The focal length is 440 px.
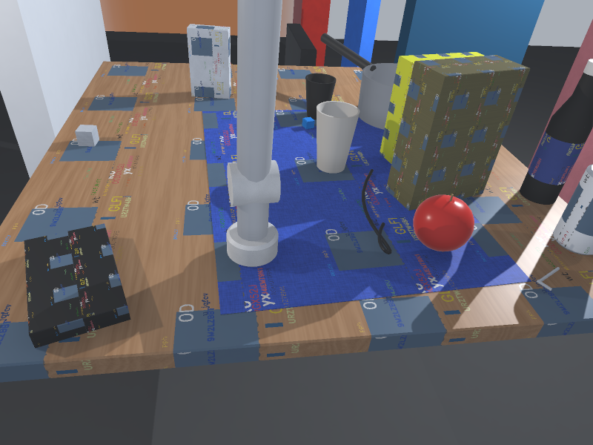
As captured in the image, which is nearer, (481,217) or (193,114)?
(481,217)

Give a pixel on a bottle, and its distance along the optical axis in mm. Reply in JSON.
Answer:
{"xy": [561, 144], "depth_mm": 695}

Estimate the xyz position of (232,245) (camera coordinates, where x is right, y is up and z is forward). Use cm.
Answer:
(-8.2, -3.0, 56.6)

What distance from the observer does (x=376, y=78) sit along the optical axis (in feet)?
3.408

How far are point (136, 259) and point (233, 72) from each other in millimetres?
763

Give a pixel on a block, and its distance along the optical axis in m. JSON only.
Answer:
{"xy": [87, 135], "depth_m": 0.797}

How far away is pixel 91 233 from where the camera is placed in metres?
0.576

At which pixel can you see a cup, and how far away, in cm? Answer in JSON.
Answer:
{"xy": [318, 91], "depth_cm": 92.9}

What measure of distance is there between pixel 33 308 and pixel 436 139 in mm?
555

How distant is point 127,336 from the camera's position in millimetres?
480

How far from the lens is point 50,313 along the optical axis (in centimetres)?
46.8

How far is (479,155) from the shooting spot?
0.705 meters

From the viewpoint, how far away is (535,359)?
1599mm

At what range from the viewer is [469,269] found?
606 millimetres

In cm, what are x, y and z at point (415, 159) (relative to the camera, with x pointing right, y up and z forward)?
(18.0, 9.6, 67.0)

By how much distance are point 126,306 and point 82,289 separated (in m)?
0.059

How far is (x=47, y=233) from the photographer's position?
607 millimetres

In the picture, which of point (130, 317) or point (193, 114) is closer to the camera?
point (130, 317)

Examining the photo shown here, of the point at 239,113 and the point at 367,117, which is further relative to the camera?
the point at 367,117

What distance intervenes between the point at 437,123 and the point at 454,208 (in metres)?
0.127
